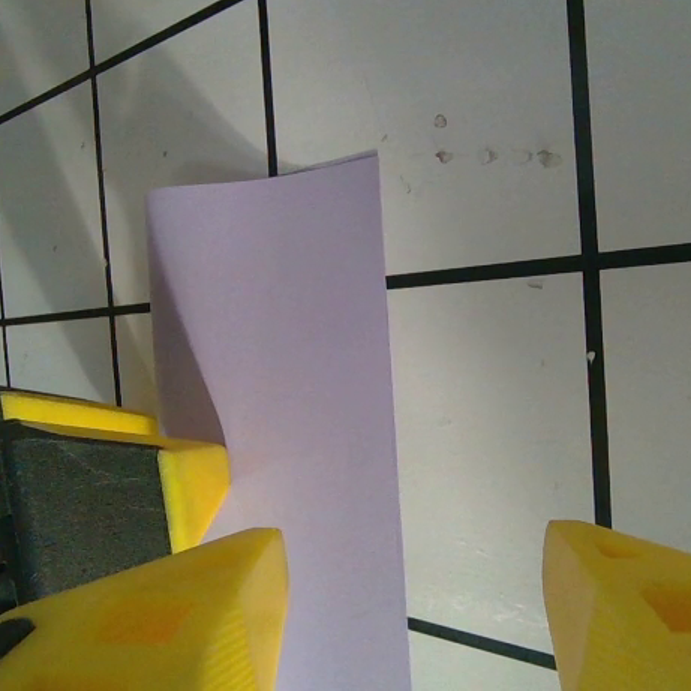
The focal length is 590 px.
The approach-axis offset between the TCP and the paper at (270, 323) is 0.110 m.
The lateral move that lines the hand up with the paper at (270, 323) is 0.045 m left.
